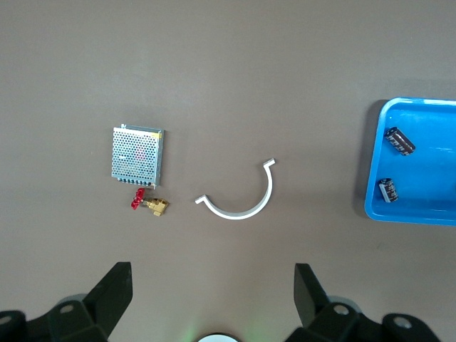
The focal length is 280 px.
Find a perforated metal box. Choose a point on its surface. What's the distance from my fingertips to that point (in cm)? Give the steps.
Where the fingertips would meet: at (212, 278), depth ~ 16.4 cm
Perforated metal box: at (137, 145), depth ~ 58.9 cm
Forward = object depth - fingertip depth = 58.9 - 16.4 = 42.5 cm
Right of the fingertips ~ -18.9 cm
Down from the fingertips ~ -12.3 cm
Total distance = sqrt(forward**2 + right**2 + down**2) = sqrt(42.5**2 + (-18.9)**2 + (-12.3)**2) = 48.1 cm
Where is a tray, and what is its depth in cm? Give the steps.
Position in the image: (423, 176)
Edge pixels: (409, 222), (417, 98)
Span in the image = sqrt((417 - 409)**2 + (222 - 98)**2) = 124 px
True span ~ 26.3 cm
Depth = focal length * true span / span in the image = 280 * 26.3 / 124 = 59.4 cm
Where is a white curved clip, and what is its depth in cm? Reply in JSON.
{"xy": [224, 214], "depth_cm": 63.0}
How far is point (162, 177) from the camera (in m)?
0.637
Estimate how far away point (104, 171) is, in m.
0.640
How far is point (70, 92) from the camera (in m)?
0.607
